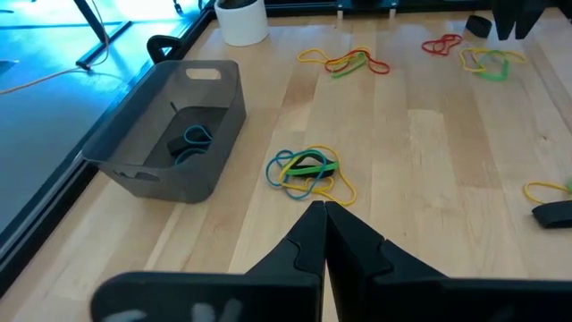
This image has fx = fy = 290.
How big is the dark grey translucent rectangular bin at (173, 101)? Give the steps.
Actual span ≈ 21.8 cm
Opposite edges: (131, 192), (229, 61)
Span in pixels = sqrt((229 - 131)^2 + (192 - 61)^2) = 164 px
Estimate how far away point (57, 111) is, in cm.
211.6
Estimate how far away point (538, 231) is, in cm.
28.7
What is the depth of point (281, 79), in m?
0.506
